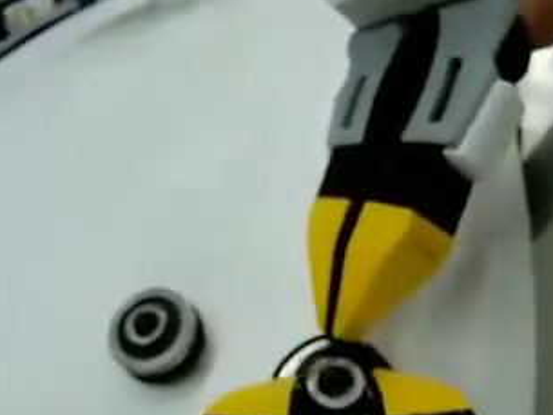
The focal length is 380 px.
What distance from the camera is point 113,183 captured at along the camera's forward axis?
0.881 ft

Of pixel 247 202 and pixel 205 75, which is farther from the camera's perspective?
pixel 205 75

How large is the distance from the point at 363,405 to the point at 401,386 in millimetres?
25

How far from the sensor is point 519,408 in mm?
114

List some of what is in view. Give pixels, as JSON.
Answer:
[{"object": "black rubber ring", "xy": [126, 337]}]

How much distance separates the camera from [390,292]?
0.371 ft

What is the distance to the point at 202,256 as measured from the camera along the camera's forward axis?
0.667 ft

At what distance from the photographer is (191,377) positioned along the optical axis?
153 mm

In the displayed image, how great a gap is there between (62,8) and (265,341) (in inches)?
105.71

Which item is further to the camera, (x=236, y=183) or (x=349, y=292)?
(x=236, y=183)

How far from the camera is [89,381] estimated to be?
157 millimetres

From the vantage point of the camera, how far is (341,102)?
158 millimetres

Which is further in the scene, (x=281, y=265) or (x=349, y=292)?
(x=281, y=265)

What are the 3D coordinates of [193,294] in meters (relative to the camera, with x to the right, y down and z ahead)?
(-0.042, 0.043, 0.186)

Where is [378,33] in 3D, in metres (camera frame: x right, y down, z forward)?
(0.043, -0.076, 0.152)

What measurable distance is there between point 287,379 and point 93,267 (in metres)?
0.154

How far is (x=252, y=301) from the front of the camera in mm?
177

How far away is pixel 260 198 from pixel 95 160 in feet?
0.536
